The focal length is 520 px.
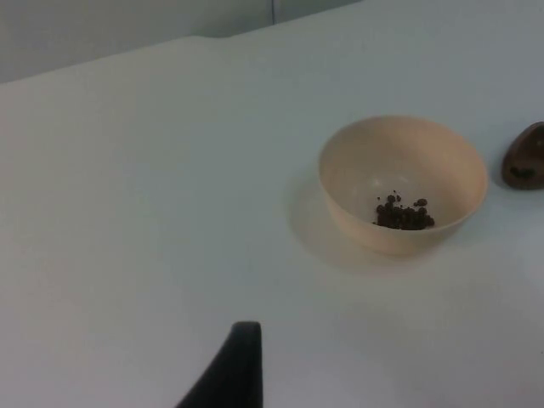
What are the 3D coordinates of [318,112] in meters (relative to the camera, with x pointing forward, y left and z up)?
(0.623, -0.051, 0.121)

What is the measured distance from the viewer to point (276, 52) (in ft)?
2.332

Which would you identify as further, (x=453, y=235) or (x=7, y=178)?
(x=7, y=178)

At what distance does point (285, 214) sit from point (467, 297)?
184 millimetres

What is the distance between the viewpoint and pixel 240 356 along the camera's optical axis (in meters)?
0.101

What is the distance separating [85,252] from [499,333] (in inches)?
14.78

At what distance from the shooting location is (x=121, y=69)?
0.696 m

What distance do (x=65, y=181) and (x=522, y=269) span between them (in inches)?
18.17

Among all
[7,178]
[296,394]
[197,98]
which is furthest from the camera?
[197,98]

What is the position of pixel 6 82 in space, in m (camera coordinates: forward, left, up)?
(0.683, 0.349, 0.171)

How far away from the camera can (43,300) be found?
18.32 inches

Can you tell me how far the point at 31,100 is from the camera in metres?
0.657

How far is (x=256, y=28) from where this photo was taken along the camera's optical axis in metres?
0.780

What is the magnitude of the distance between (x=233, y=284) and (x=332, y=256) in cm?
9.6

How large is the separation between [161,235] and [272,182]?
0.128m

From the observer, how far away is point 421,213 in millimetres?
507

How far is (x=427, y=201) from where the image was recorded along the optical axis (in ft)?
1.697

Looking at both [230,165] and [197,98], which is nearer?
[230,165]

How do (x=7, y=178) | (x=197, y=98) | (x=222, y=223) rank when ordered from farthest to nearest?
(x=197, y=98), (x=7, y=178), (x=222, y=223)

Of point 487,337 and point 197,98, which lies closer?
point 487,337

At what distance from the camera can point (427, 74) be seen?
0.666 meters

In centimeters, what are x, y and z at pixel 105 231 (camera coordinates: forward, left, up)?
(51.4, 16.6, -1.8)
